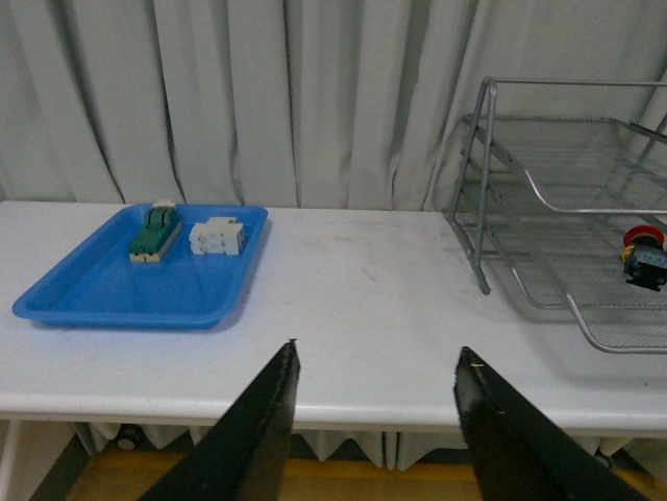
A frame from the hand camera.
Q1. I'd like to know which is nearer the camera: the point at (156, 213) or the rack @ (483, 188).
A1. the rack @ (483, 188)

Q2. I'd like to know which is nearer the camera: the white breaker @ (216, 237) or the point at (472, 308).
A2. the point at (472, 308)

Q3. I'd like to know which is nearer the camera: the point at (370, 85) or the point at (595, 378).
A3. the point at (595, 378)

